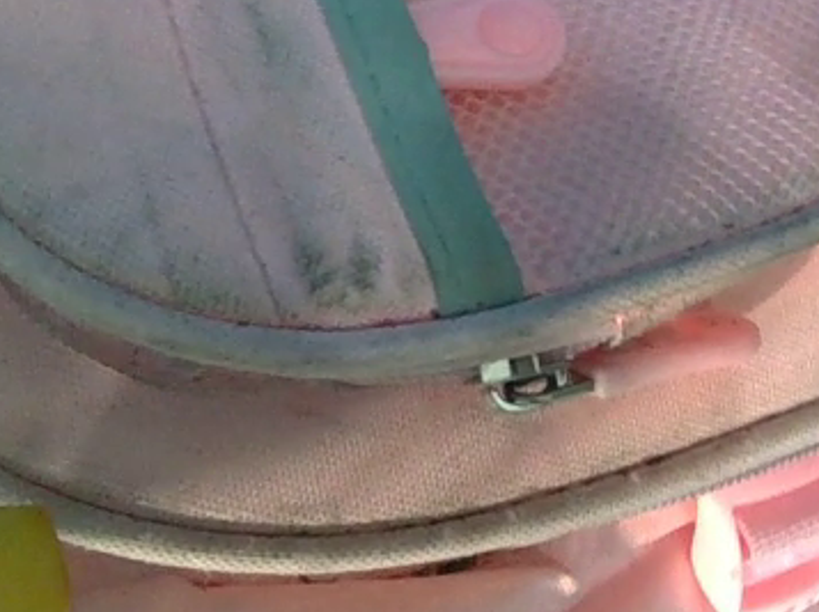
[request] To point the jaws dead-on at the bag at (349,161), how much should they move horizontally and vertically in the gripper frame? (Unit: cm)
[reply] 1.8cm to the left / 3.4cm up.
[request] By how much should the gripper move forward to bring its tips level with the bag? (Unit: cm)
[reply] About 2.7cm.
